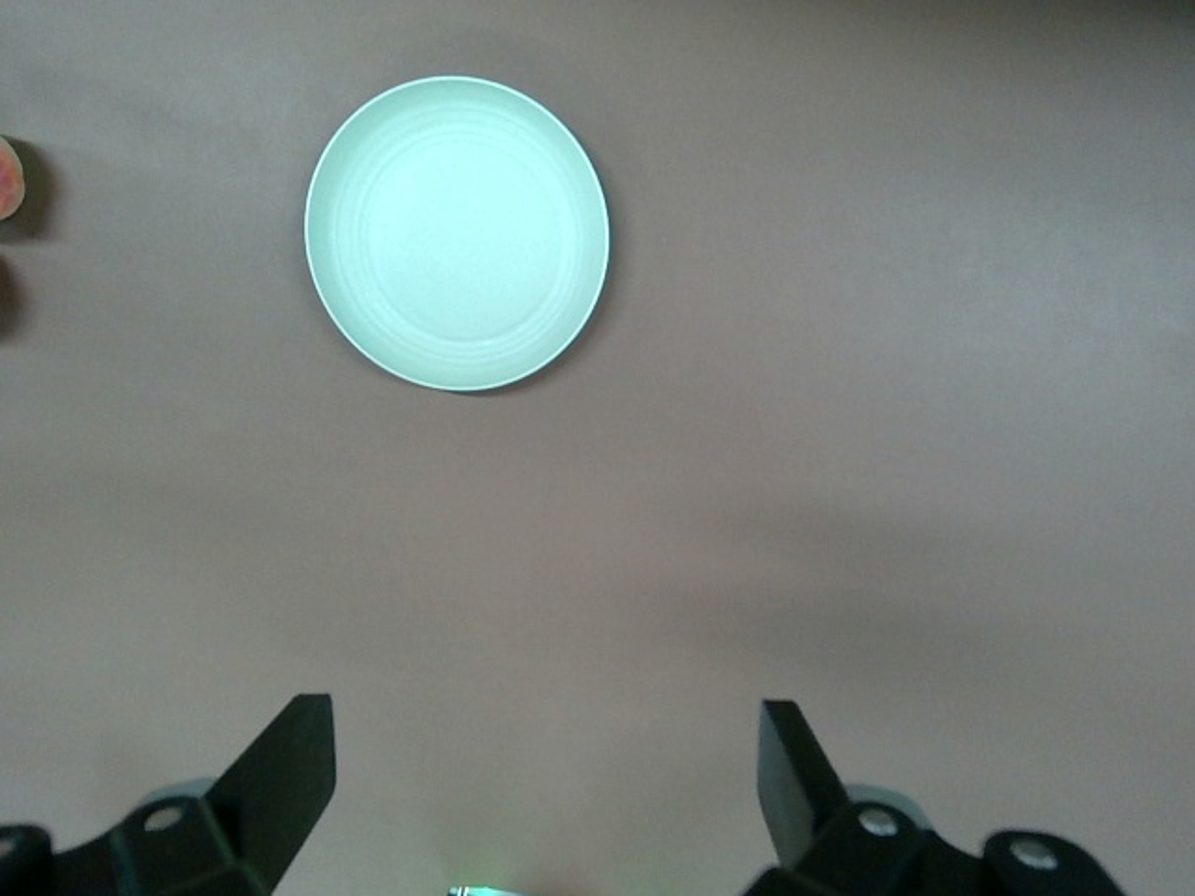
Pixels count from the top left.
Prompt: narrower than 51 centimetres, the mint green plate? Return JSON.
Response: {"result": true}

